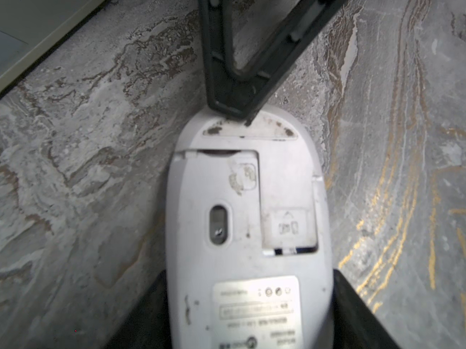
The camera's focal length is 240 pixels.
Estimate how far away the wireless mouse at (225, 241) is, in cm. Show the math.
True size: about 5.3 cm
Edges: (165, 242), (329, 240)
Size in pixels = sqrt((329 - 165)^2 + (242 - 240)^2) = 164 px
Depth = focal length * true size / size in pixels = 240 * 5.3 / 164 = 7.8 cm
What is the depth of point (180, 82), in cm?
14.5
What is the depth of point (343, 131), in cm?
13.2
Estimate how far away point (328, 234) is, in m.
0.082
